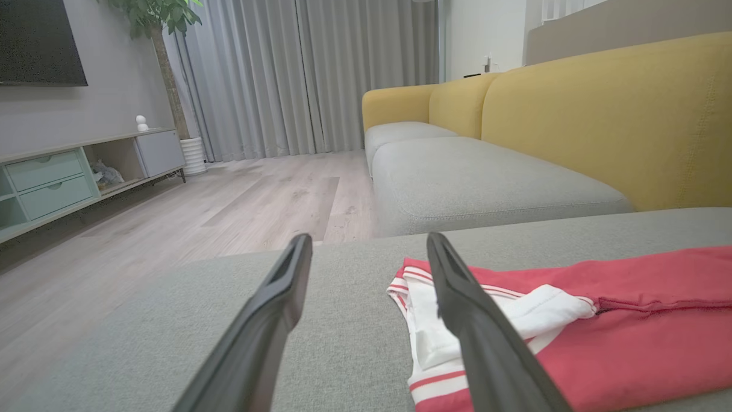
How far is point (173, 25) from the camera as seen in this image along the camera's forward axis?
256.6 cm

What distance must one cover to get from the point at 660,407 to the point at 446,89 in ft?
7.558

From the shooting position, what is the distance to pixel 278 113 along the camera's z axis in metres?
3.529

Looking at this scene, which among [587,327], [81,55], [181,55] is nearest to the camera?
[587,327]

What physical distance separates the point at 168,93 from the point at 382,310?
11.132 ft

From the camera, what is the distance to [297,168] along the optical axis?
289.1 centimetres

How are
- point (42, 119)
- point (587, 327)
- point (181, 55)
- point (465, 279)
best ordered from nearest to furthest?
point (465, 279), point (587, 327), point (42, 119), point (181, 55)

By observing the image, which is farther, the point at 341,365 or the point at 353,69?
the point at 353,69

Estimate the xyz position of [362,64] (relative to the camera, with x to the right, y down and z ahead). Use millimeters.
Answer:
(-34, -1599, 3391)

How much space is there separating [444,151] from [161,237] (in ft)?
4.816

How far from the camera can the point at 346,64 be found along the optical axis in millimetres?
3388

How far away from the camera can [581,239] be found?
383 mm

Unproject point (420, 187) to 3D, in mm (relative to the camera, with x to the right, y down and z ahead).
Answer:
(141, -47, 768)

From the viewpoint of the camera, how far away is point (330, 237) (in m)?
1.335

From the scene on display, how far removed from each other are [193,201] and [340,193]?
3.457ft

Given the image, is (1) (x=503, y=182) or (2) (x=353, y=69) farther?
(2) (x=353, y=69)

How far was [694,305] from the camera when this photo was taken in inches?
8.76

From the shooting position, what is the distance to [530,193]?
0.668 m

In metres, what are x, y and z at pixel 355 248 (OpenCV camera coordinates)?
(-0.016, 0.064, 0.443)

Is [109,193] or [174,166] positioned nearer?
[109,193]

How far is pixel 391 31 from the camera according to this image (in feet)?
10.806

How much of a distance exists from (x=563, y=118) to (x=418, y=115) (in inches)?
73.63

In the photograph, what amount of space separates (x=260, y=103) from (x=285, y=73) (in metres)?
0.452
